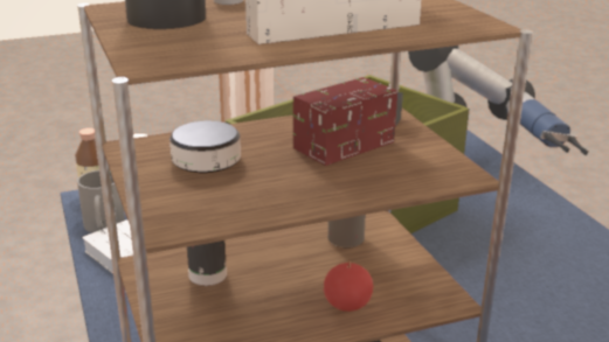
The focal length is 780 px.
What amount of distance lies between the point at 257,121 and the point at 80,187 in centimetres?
55.1

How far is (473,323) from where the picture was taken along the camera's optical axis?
1256 mm

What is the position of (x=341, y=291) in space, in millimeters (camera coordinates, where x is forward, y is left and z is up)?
(947, -45, -146)

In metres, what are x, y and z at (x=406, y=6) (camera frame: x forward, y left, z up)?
(0.833, -0.106, 0.171)

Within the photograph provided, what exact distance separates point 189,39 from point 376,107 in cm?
26.7

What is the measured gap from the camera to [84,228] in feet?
4.988

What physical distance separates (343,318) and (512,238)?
25.05 inches

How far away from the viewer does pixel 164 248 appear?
77.9 cm

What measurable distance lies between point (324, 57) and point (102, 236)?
2.687 ft

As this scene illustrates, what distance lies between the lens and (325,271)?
3.476 ft

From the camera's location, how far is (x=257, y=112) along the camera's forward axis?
1.480 metres

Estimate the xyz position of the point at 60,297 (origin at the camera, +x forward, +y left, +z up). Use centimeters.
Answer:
(277.1, 87.9, -45.4)

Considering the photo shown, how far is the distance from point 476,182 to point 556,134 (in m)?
0.813

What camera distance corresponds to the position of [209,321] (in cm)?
95.6

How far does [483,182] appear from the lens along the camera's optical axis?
2.978 feet

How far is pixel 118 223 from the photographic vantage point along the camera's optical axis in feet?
4.854

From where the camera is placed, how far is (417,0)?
835 millimetres
